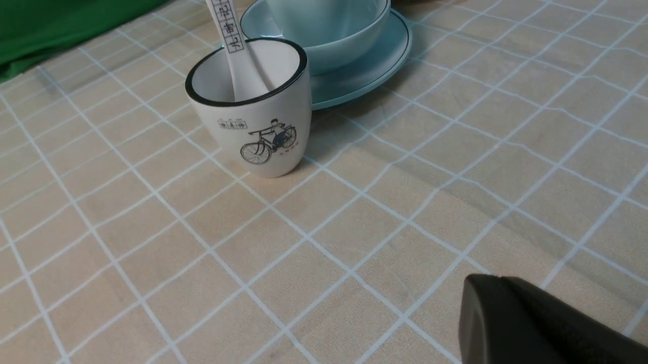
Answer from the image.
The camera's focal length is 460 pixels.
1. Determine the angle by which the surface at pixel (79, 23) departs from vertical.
15 deg
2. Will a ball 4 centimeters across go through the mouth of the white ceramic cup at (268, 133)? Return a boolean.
True
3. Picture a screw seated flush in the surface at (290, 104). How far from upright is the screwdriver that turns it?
85 deg
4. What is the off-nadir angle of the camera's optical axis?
46 deg
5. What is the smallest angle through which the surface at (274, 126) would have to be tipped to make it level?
83 deg
